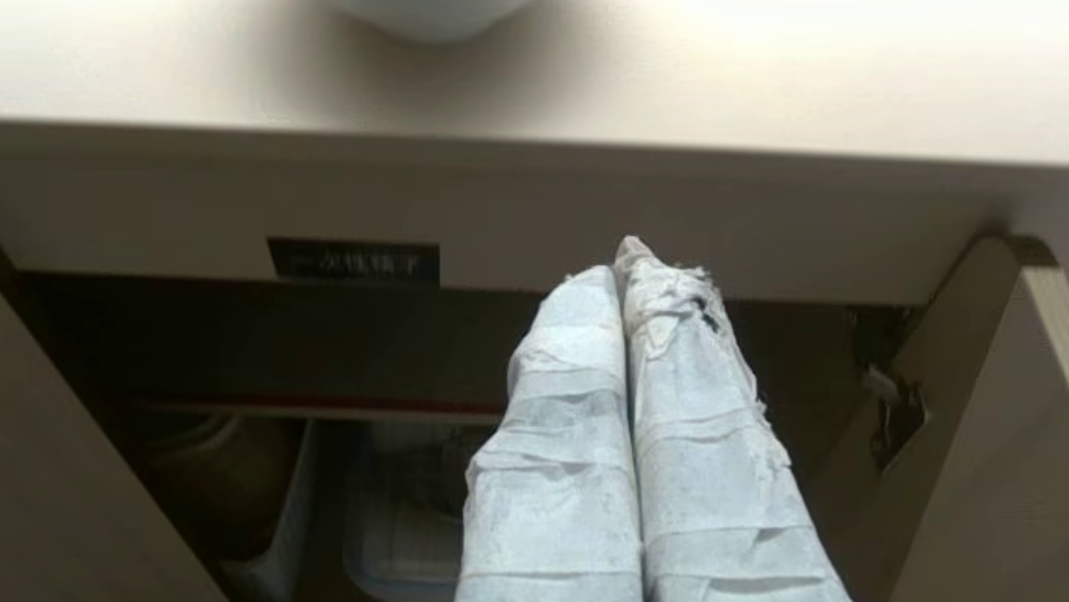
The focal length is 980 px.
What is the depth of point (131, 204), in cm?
37.2
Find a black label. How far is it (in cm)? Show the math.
Position in the image: (352, 259)
Edges: (272, 258), (439, 266)
Span in the image = sqrt((439 - 272)^2 + (266 - 258)^2) = 167 px
Actual span ≈ 7.0 cm
Depth = focal length * actual span / span in the image = 980 * 7.0 / 167 = 41.1 cm
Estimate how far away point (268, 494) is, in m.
0.956
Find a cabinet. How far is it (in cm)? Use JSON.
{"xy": [233, 447], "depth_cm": 87.3}
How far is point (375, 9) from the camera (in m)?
0.302
